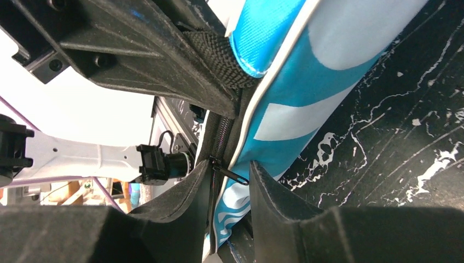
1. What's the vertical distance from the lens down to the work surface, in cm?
26.4 centimetres
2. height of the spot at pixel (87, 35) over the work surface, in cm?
25.6 centimetres
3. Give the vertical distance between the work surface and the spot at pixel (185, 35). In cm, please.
22.9 centimetres
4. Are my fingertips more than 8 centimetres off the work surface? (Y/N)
Y
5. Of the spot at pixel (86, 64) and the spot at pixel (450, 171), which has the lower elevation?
The spot at pixel (450, 171)
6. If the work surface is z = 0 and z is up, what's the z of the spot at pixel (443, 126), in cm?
0.0 centimetres
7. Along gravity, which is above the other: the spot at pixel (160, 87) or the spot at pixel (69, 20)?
The spot at pixel (69, 20)
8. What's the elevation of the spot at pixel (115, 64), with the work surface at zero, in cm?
24.3 centimetres
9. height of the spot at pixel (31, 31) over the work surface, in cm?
27.6 centimetres
